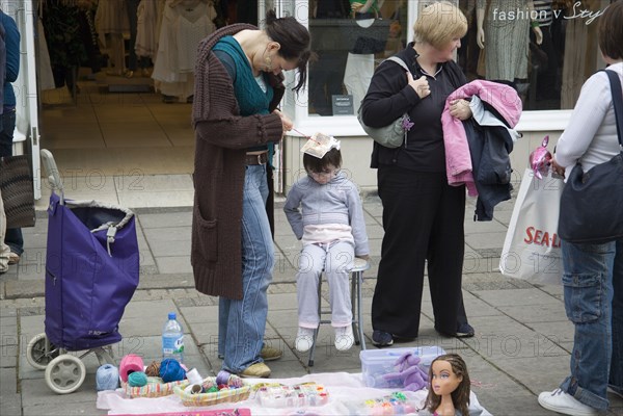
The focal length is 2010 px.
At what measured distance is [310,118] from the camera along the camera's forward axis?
18.0 m

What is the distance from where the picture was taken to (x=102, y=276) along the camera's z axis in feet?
31.5

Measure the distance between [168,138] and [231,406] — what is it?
1350 centimetres

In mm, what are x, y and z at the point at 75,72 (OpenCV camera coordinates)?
(-3212, -1843, 27302)

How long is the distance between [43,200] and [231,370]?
736 centimetres

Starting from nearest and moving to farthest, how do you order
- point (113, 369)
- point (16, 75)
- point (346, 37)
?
point (113, 369) < point (16, 75) < point (346, 37)

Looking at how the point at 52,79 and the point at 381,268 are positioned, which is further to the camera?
the point at 52,79

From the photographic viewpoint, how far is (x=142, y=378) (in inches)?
377

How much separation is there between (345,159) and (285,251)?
112 inches

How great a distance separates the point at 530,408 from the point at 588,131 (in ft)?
5.12

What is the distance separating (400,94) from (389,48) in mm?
7792

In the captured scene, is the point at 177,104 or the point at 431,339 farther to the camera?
the point at 177,104

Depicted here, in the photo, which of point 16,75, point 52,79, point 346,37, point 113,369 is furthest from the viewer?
point 52,79

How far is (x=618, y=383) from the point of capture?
9.65 m

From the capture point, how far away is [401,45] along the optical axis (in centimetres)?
1848

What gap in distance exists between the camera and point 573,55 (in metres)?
19.6

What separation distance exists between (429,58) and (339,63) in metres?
7.39

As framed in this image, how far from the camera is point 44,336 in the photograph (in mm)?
10201

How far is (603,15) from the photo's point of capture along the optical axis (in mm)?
8858

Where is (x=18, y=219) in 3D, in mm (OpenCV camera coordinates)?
(-2026, 82, 13868)

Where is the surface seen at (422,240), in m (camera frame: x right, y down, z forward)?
(0.61, 0.18, 11.11)

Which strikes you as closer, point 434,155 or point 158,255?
point 434,155

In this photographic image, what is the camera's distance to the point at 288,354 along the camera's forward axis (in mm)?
10981
